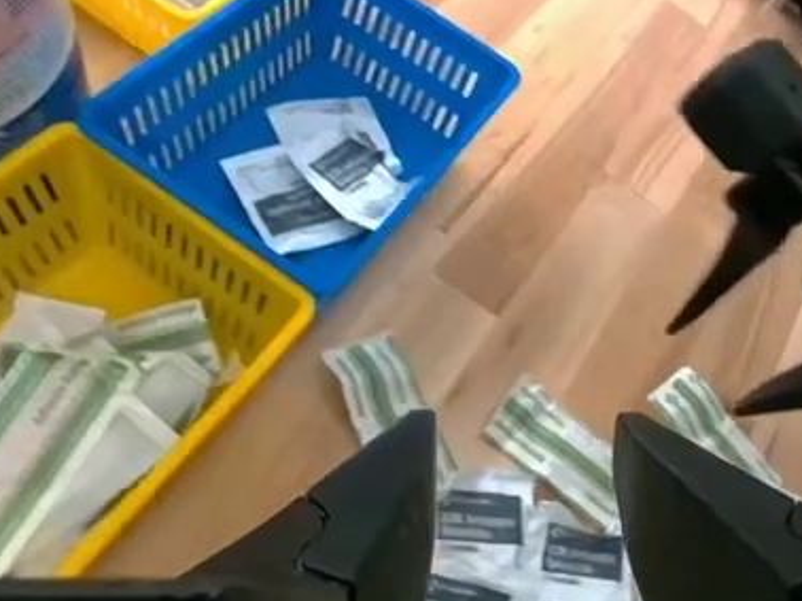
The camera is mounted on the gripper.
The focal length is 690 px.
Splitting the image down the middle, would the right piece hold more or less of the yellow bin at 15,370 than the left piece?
Less
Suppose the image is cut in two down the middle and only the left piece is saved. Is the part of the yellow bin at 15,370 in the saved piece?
Yes
